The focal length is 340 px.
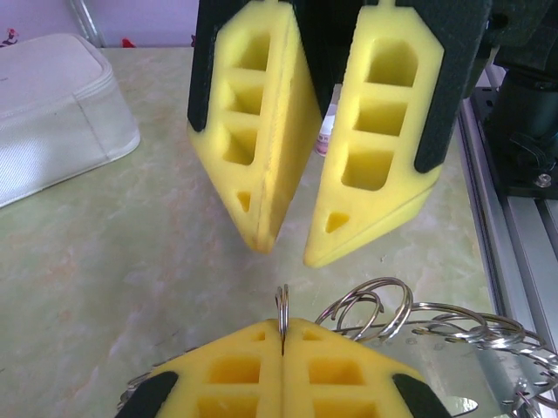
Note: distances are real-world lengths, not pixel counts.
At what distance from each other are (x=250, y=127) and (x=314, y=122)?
4.1 cm

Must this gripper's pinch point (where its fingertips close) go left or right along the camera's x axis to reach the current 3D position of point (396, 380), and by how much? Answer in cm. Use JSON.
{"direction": "right", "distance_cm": 2.0}

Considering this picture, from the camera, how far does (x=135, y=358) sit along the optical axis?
236mm

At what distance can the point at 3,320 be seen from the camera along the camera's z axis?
0.268 m

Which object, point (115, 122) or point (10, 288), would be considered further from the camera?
point (115, 122)

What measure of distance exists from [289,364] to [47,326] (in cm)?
27.0

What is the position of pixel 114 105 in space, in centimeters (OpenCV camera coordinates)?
(-18.6, -11.7, 38.5)

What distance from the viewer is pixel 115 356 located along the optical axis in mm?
238

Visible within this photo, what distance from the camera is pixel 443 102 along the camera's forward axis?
0.072 meters

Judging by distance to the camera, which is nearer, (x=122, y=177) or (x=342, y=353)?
(x=342, y=353)

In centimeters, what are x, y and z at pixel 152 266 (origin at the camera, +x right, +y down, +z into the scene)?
(-10.8, 5.0, 29.2)

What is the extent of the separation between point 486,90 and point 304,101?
0.433 metres

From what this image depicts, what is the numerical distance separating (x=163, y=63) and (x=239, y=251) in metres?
0.482

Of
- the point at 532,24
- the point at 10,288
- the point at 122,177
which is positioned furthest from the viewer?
the point at 122,177

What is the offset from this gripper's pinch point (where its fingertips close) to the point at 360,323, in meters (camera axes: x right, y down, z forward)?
(0.056, 0.051, 0.144)

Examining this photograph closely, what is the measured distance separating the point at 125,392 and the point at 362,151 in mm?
226

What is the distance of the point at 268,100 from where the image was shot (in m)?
0.085

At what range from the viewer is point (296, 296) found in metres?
0.260

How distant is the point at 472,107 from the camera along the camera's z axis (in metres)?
0.415

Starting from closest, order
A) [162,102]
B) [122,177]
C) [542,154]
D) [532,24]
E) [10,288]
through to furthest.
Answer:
[532,24]
[10,288]
[542,154]
[122,177]
[162,102]

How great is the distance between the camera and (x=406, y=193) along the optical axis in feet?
0.253

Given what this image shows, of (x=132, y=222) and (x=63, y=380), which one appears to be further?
(x=132, y=222)

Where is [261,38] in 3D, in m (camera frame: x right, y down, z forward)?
(-0.004, -0.043, 0.087)

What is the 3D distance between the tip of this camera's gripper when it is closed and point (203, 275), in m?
0.198

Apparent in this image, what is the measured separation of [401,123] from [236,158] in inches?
1.76

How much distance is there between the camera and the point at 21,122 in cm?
33.4

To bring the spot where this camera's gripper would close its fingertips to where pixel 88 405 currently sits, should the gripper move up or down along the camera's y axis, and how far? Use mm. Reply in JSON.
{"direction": "down", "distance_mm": 96}
